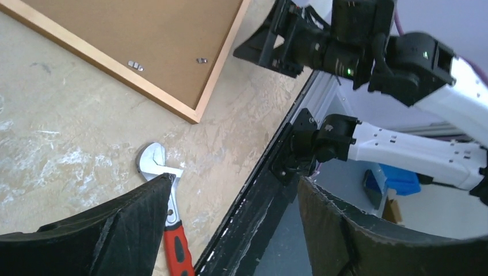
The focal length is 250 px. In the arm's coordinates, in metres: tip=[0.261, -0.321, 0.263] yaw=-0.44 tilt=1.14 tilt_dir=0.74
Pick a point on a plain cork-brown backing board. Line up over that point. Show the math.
Plain cork-brown backing board: pixel (156, 33)
Going straight down, the gripper lands at: (126, 178)
Offset right in the picture ≈ 0.024 m
Offset up in the picture ≈ 0.220 m
Picture right, in the arm's axes = (cos(yaw), sin(yaw)) = (cos(-0.44), sin(-0.44)) = (0.905, -0.426)
Picture up, in the arm's axes = (-sin(yaw), cos(yaw)) = (0.426, 0.905)
Move = offset right × picture right + offset up × picture up = 0.024 × (0.905, -0.426) + 0.220 × (0.426, 0.905) = (0.115, 0.189) m
Goal = tip + move = (0.261, -0.321) + (0.115, 0.189) = (0.376, -0.132) m
Distance to move = √(0.115² + 0.189²) = 0.221 m
Lined up before moving (within 0.02 m)? 0.221 ≥ 0.02, so no
